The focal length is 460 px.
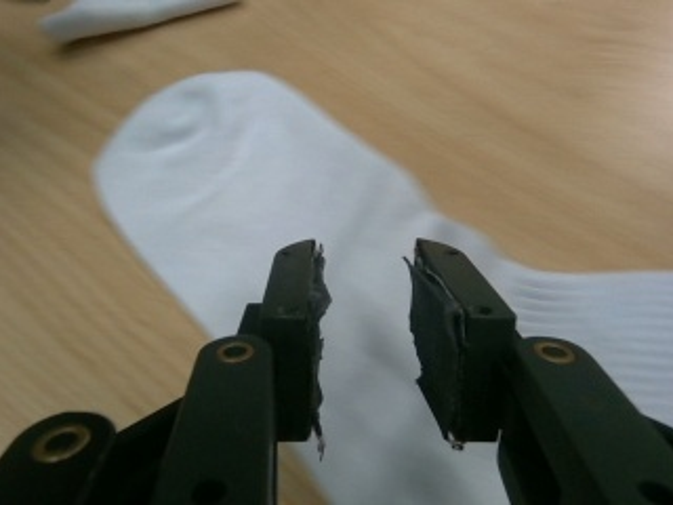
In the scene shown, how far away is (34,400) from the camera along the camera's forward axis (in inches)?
5.36

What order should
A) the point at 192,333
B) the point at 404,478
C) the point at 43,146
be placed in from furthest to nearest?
the point at 43,146
the point at 192,333
the point at 404,478

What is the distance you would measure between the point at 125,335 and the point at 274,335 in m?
0.09

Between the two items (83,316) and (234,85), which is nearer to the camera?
(83,316)

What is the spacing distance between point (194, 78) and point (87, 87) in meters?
0.05

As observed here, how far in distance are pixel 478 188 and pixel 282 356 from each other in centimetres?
11.0

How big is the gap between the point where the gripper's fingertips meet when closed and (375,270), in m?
0.04

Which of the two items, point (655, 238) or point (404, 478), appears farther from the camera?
point (655, 238)

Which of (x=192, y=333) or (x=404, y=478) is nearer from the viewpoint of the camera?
(x=404, y=478)

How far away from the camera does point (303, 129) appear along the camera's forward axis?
0.18 m

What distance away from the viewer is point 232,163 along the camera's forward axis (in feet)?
0.56

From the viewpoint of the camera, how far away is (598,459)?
4.8cm

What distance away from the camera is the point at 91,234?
16.1cm

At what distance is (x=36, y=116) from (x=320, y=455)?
0.589ft

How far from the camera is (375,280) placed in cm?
14.6

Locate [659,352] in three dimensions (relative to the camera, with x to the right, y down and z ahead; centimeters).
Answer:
(9.2, 2.8, 13.1)

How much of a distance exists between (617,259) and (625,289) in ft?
0.03

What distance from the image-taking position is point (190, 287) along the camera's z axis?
149mm

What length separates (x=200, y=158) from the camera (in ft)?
0.57

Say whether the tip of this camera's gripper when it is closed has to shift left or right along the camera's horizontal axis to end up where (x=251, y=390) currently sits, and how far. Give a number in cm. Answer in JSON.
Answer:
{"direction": "left", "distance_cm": 1.8}

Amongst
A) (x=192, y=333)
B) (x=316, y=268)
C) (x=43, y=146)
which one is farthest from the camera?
(x=43, y=146)

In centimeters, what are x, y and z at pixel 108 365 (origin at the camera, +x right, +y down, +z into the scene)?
(-7.1, 3.5, 14.0)

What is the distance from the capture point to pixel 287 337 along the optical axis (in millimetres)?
74

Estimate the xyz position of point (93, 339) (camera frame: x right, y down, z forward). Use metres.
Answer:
(-0.077, 0.028, 0.144)

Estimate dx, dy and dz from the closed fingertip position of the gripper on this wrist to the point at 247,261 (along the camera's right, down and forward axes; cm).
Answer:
(-3.6, -0.3, 4.0)

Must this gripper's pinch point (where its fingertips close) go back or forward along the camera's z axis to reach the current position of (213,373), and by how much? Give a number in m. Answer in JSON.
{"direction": "back", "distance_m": 0.048}

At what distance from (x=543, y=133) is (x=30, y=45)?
0.23 meters
